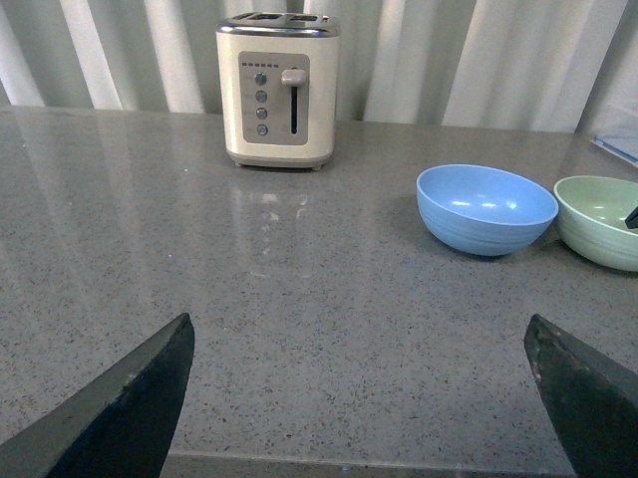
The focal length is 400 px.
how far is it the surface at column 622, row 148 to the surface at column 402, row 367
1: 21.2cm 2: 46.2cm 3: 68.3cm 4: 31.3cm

3: 68.3cm

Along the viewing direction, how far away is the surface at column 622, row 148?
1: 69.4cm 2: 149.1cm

1: 69.4cm

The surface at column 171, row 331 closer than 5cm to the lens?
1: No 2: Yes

1: No

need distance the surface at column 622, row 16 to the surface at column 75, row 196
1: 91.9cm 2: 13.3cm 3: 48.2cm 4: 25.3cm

1: 91.9cm

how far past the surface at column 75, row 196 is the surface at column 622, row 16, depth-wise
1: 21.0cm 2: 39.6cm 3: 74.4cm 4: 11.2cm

1: 21.0cm

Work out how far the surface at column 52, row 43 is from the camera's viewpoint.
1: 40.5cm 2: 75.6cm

2: 75.6cm

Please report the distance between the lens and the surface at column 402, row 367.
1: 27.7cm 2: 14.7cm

1: 27.7cm

